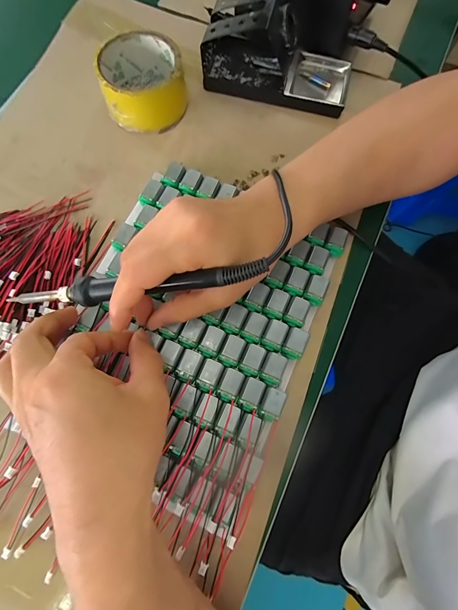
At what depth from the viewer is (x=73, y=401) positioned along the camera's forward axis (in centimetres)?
16.2

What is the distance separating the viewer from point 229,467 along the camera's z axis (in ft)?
0.782

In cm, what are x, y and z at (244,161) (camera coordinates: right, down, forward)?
(1.7, -15.6, 32.8)

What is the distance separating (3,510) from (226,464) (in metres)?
0.178

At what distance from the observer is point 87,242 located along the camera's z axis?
11.70 inches

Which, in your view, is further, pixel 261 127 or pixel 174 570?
pixel 261 127

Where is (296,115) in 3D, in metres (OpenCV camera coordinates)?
(0.077, -0.217, 0.344)

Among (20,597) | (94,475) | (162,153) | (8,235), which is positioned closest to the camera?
(94,475)

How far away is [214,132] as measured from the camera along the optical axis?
0.339 meters

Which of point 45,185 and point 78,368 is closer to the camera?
point 78,368

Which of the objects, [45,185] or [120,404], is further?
[45,185]

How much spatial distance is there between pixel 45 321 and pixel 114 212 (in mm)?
135

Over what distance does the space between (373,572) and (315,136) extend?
19.21 inches

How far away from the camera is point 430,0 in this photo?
0.393m

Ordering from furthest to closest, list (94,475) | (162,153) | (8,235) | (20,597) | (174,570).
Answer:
1. (162,153)
2. (8,235)
3. (20,597)
4. (174,570)
5. (94,475)

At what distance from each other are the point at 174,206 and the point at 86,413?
0.437 feet

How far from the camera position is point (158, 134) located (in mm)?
332

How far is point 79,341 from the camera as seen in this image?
0.199m

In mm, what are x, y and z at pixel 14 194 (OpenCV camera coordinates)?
(-223, -115, 314)

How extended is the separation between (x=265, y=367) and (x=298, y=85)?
0.333m

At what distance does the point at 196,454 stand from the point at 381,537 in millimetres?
259

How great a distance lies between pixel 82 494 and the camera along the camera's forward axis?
0.495 ft

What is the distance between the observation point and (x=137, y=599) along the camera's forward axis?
0.474ft
